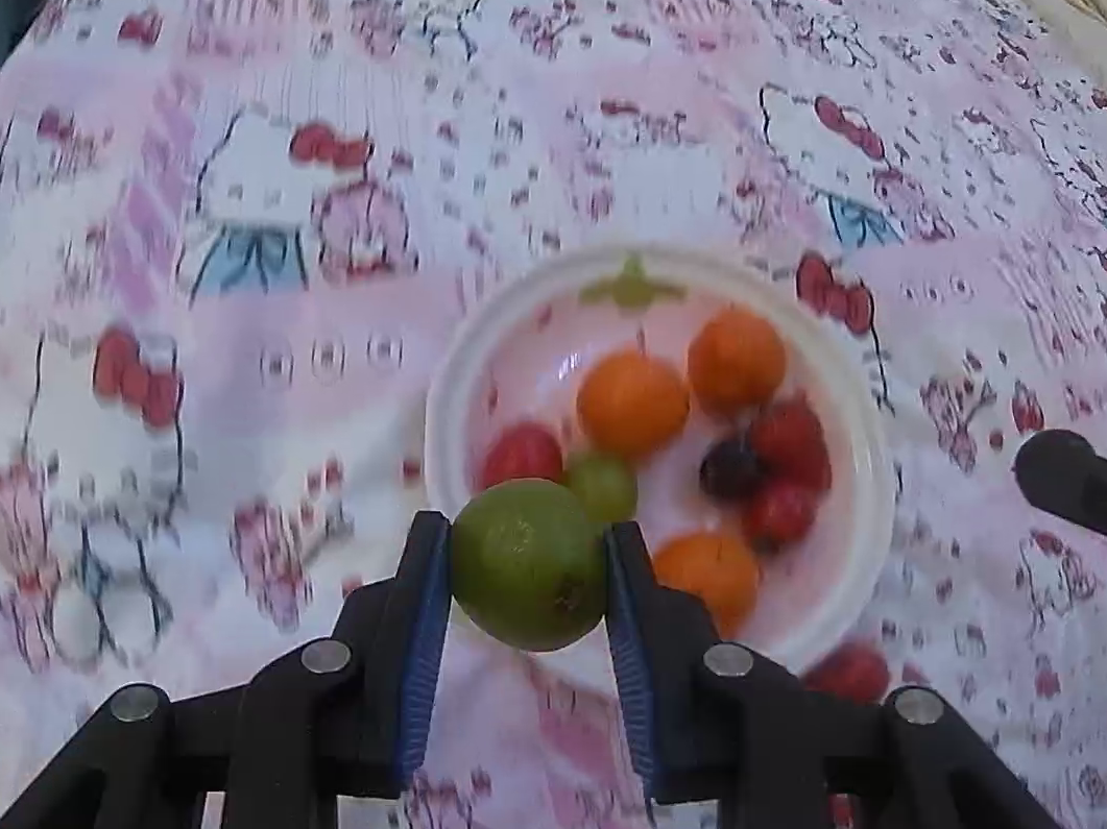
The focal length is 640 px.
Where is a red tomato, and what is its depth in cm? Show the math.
Position in the image: (528, 450)
Edge pixels: (486, 458), (561, 448)
Span in the image = √((561 - 486)² + (458 - 448)²) = 76 px
True span ≈ 2.8 cm
Depth = focal length × true span / span in the image = 640 × 2.8 / 76 = 23.6 cm
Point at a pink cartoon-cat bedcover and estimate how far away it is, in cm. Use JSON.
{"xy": [313, 102], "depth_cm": 32.2}
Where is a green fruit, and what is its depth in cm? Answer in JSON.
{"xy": [528, 563], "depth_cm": 10.9}
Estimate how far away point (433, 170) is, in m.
0.309
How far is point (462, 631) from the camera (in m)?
0.211
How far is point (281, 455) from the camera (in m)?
0.237
